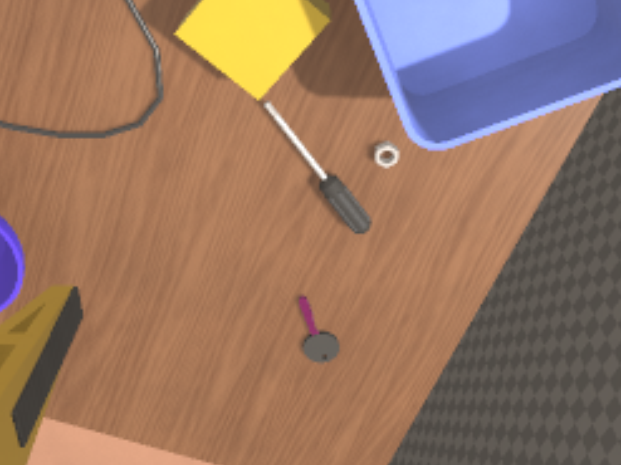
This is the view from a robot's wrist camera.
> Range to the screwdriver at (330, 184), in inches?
18.2 in.
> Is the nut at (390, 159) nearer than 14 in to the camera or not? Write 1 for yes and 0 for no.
0
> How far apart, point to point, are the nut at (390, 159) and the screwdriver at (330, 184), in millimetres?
39 mm.
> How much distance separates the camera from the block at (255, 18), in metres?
0.394 m.
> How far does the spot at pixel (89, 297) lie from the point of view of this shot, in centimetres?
52.1 cm.
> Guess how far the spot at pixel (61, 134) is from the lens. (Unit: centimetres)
45.8 cm.
